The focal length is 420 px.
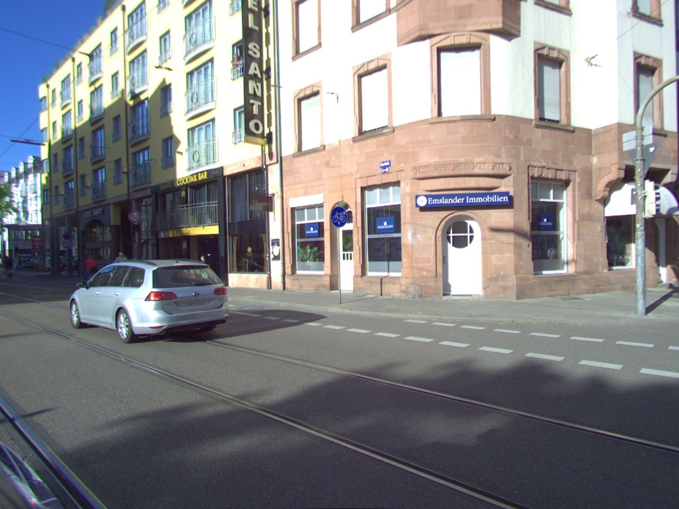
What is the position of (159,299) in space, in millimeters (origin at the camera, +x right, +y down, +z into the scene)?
(-2726, 660, 6488)

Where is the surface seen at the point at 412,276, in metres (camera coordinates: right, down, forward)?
(2.18, 0.63, 12.55)

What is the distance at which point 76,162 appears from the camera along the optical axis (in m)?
33.2

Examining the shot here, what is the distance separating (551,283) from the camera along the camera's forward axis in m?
12.6

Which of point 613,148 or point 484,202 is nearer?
point 484,202

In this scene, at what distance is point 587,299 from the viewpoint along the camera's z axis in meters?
12.1

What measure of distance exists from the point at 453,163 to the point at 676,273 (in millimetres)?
10203

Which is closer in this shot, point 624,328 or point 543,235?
point 624,328

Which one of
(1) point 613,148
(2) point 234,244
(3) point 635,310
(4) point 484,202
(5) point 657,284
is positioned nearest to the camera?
(3) point 635,310

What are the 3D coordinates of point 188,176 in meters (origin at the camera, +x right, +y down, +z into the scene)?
(-7.54, -3.80, 21.30)

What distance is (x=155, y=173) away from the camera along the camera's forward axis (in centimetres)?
2388

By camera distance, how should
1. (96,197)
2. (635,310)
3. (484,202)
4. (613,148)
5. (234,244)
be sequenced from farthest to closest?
(96,197) > (234,244) > (613,148) > (484,202) > (635,310)

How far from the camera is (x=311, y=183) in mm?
15412

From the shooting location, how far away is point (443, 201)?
12115mm

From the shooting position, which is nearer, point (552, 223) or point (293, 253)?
point (552, 223)

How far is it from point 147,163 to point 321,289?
15581 mm

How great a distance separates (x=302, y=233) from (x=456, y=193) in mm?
6965

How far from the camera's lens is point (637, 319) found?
943 cm

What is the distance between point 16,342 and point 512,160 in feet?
40.4

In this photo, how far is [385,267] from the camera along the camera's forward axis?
534 inches

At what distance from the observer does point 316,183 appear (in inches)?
600

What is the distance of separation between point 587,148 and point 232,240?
47.2ft

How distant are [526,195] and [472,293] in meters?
3.17
